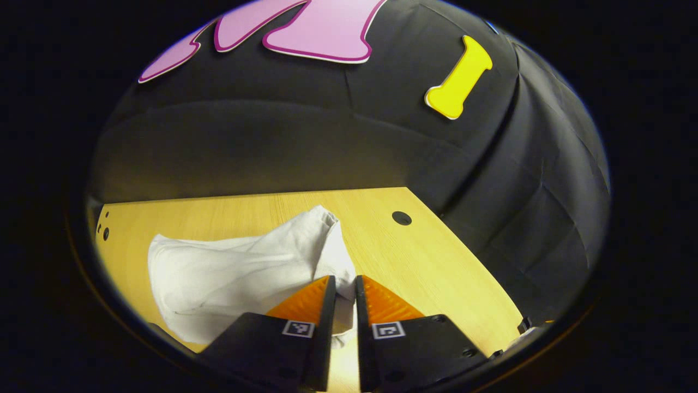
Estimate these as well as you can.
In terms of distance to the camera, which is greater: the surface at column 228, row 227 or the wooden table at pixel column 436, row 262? the wooden table at pixel column 436, row 262
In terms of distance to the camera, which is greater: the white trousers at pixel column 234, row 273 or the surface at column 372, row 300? the white trousers at pixel column 234, row 273
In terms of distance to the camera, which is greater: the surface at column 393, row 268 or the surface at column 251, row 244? the surface at column 393, row 268
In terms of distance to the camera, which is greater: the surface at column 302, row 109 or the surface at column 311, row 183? the surface at column 311, row 183
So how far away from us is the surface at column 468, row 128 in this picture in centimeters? 36.0cm
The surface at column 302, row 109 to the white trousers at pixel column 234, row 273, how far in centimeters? 25.7cm
